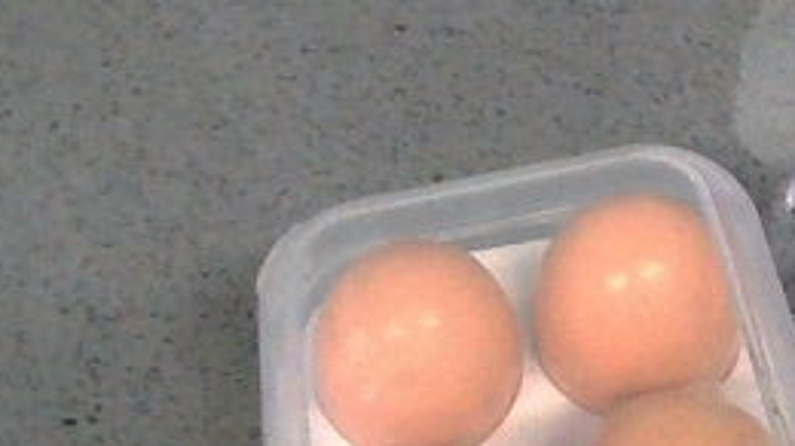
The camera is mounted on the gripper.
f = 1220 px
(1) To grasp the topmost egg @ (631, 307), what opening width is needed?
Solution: 3.6 centimeters.
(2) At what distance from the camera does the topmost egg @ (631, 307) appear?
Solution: 22.2 centimeters.
